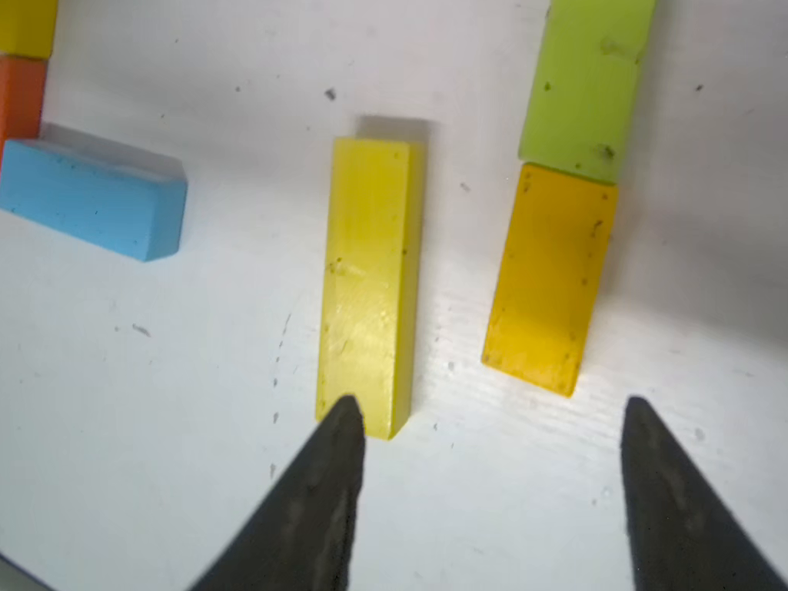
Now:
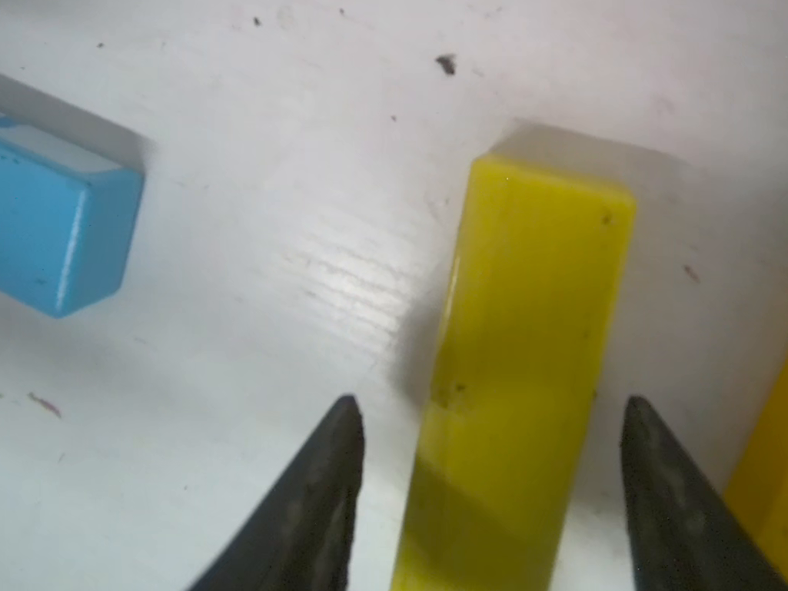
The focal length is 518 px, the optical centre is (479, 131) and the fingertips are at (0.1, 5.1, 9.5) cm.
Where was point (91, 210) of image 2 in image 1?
[159, 199]
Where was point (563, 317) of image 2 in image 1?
[384, 212]
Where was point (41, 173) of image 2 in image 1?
[135, 183]
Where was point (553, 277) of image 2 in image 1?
[377, 192]
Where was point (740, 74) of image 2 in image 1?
[471, 72]
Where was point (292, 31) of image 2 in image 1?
[255, 91]
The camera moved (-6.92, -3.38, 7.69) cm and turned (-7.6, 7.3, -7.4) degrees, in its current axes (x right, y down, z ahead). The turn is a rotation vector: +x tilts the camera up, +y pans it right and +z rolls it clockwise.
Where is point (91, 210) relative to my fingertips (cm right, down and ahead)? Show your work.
Match in image 1: (159, 199)
Lens distortion: small
Corrected for the turn = (159, 199) rotated by (7.6, -7.3, 7.4) degrees = (59, 83)
Shift in y = 83 − 210 = -127 px
Pixels from centre = 83 − 131 = -48 px
Depth = (focal length × move down − pixels from centre × move ahead) / shift = (518 × (-3.38) − (-48) × 7.69) / (-127) = (-1750.84 − (-369.12)) / (-127) = -1381.72 / (-127) = 10.9 cm
Right of the camera = (x − centre x) × depth / focal length = (91 − 479) × 10.9 / 518 = -8.2 cm
Down from the camera = (y − centre y) × depth / focal length = (210 − 131) × 10.9 / 518 = 1.7 cm
From the fingertips = (right, down, depth) − fingertips = (-8.2, 1.7, 10.9) − (0.1, 5.1, 9.5) = (-8.3, -3.4, 1.4) cm
Would closing now pinch that exact spot? no
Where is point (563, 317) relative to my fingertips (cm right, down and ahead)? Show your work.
Match in image 1: (384, 212)
Lens distortion: small
Corrected for the turn = (384, 212) rotated by (7.6, -7.3, 7.4) degrees = (310, 127)
Shift in x = 310 − 563 = -253 px
Pixels from centre = 310 − 479 = -169 px
Depth = (focal length × move right − pixels from centre × move ahead) / shift = (518 × (-6.92) − (-169) × 7.69) / (-253) = (-3584.56 − (-1299.61)) / (-253) = -2284.95 / (-253) = 9.0 cm
Right of the camera ≈ 1.5 cm
Down from the camera ≈ 3.0 cm
From the fingertips = (right, down, depth) − fingertips = (1.5, 3.0, 9.0) − (0.1, 5.1, 9.5) = (1.4, -2.1, -0.5) cm
Would closing now pinch that exact spot? no
